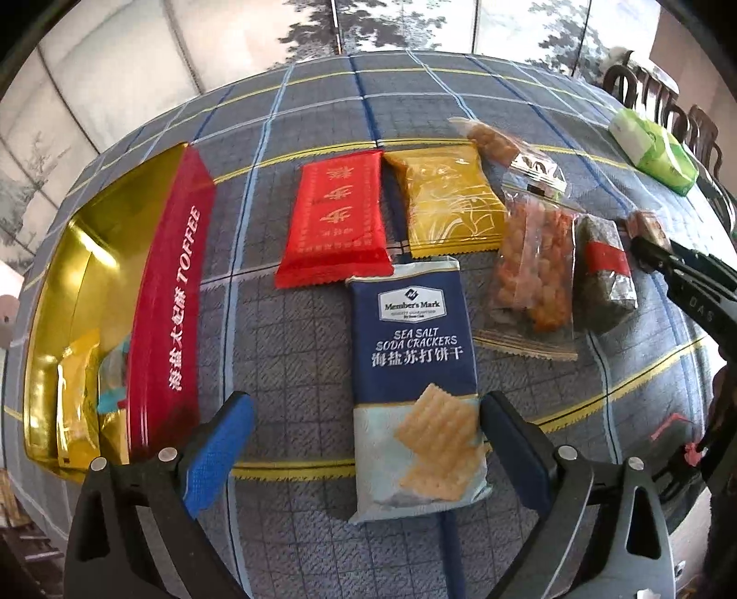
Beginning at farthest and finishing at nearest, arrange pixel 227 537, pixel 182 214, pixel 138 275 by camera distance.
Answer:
pixel 138 275
pixel 182 214
pixel 227 537

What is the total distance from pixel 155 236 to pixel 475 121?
0.24 meters

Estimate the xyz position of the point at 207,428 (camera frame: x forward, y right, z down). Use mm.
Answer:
(76, -52, 37)

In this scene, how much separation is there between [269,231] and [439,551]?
20.3 cm

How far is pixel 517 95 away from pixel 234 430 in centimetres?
45.0

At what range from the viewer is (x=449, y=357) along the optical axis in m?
0.12

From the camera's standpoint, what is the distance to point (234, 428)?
86mm

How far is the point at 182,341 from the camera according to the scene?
0.423ft

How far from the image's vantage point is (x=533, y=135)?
20.9 cm

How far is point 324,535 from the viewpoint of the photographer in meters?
0.10

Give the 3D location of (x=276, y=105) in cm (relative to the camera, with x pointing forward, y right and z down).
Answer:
(26.0, -10.8, -24.8)

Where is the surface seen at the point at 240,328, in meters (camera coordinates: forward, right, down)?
(0.145, -0.070, 0.008)

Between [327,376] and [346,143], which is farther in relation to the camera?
[346,143]

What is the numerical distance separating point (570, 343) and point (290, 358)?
0.14m

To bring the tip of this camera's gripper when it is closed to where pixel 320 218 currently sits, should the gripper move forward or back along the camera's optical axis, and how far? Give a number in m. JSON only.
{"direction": "forward", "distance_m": 0.025}

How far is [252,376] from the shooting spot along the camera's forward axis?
0.13 meters

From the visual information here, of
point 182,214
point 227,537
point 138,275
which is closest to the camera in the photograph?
point 227,537

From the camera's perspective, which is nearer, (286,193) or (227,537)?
(227,537)

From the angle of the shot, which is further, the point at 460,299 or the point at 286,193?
the point at 286,193

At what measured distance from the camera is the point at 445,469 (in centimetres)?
9.6

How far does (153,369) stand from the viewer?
10.0 centimetres

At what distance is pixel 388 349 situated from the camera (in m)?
0.12

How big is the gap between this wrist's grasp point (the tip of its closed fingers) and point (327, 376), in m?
0.02

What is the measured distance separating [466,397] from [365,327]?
5.3cm

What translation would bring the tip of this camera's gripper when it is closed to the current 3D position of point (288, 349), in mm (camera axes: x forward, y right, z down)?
(8, -40, -17)

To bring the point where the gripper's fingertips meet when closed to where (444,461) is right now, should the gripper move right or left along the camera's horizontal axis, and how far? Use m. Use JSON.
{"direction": "right", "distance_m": 0.030}

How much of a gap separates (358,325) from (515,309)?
0.08 meters
